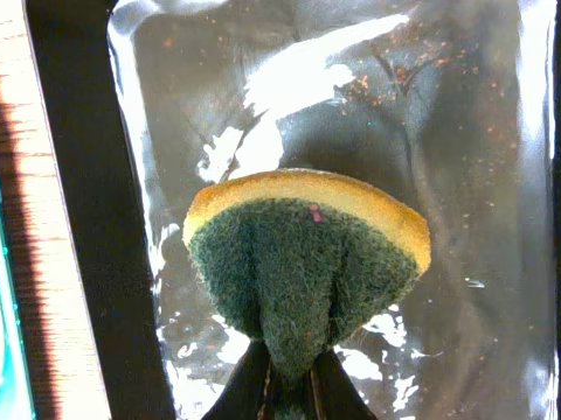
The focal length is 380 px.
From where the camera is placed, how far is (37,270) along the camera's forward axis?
0.178 metres

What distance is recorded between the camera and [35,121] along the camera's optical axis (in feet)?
0.548

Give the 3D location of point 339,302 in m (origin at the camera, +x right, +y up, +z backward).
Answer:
(0.013, -0.021, -0.085)

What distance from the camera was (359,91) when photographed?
148mm

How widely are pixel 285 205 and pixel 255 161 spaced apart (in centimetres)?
7.5

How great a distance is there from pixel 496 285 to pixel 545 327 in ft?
0.090

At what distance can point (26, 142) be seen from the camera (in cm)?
16.9

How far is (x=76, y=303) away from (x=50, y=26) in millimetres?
119

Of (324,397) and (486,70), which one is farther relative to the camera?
(486,70)

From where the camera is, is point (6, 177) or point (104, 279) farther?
point (6, 177)

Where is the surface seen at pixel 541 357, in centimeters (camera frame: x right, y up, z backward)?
(11.1, -6.3, -15.8)

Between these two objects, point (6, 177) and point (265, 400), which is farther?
point (6, 177)

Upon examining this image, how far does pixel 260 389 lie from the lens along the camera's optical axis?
0.064 metres

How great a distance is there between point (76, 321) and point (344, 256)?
0.502ft

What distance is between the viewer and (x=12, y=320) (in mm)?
168

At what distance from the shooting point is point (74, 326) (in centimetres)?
18.1

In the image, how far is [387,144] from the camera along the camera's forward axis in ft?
0.494

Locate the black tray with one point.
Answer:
(82,175)
